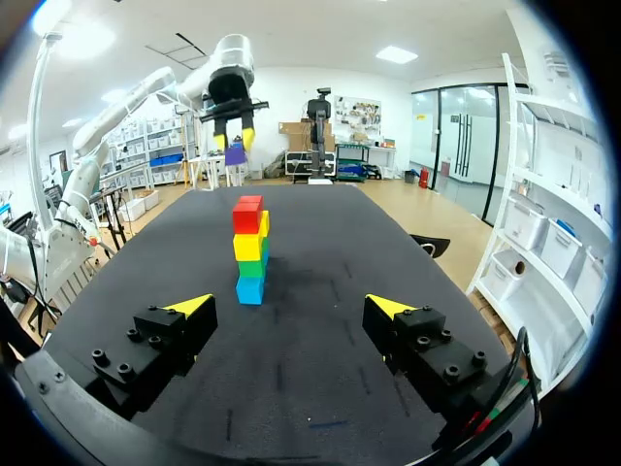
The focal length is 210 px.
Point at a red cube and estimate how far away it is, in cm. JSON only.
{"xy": [246, 213], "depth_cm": 23.5}
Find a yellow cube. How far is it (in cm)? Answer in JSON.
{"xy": [246, 245], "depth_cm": 24.2}
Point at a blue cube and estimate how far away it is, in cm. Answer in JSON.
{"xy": [248, 286], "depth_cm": 24.7}
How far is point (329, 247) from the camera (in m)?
0.39
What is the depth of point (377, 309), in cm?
8.9
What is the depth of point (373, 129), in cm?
421.6
